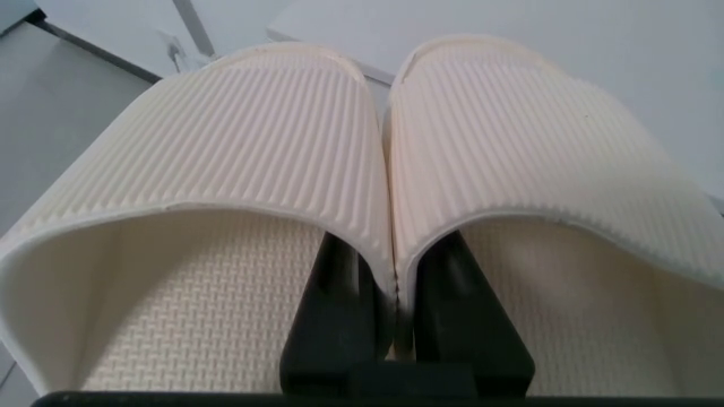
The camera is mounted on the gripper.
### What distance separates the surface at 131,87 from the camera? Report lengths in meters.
0.924 meters.

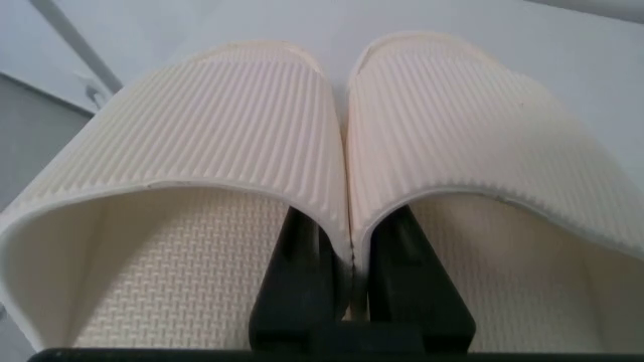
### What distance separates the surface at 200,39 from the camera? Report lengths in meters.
0.278 meters.

